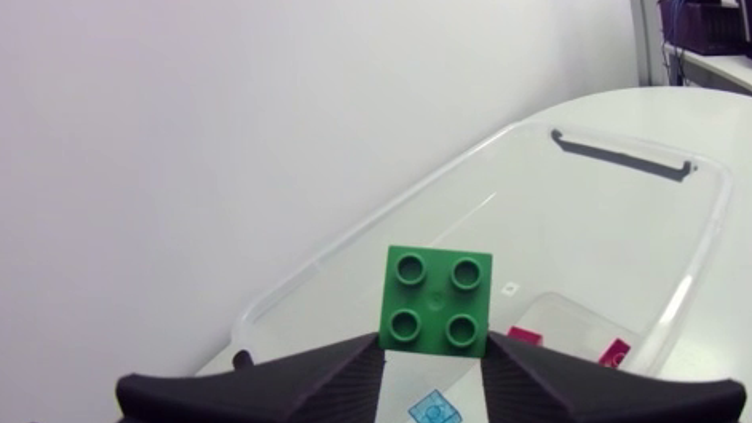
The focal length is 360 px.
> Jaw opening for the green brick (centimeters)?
3.0 centimetres
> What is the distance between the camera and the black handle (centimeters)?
22.2 centimetres
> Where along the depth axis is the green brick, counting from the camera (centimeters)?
10.3 centimetres
